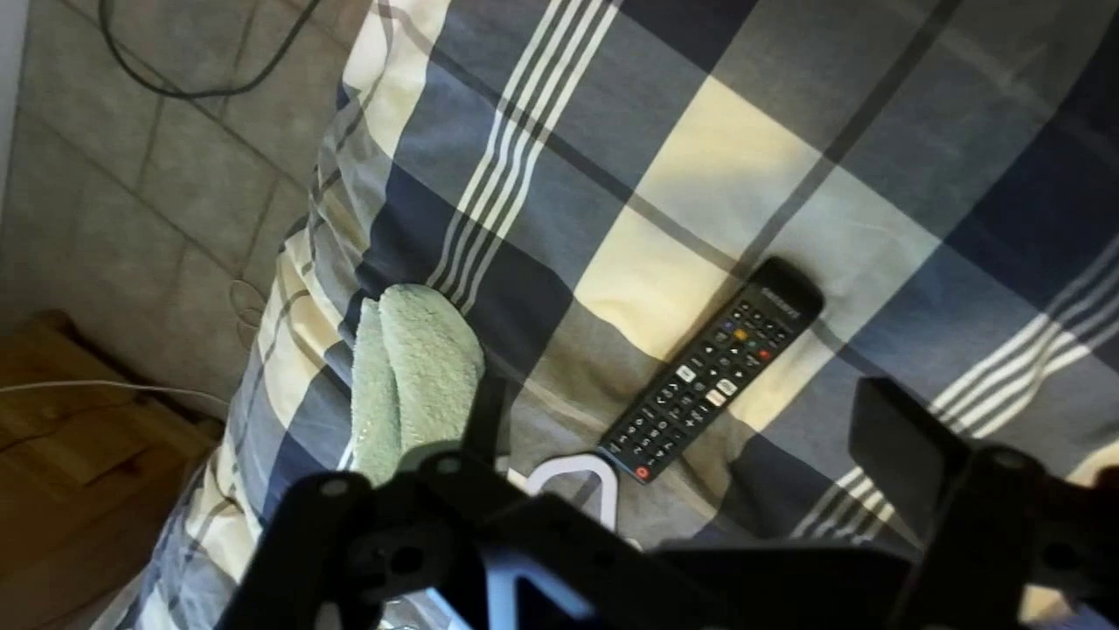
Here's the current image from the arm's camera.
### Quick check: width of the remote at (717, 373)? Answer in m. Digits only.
0.043

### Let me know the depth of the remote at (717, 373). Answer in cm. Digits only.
38.4

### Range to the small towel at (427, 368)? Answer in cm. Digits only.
43.5

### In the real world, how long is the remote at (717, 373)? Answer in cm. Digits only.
17.4

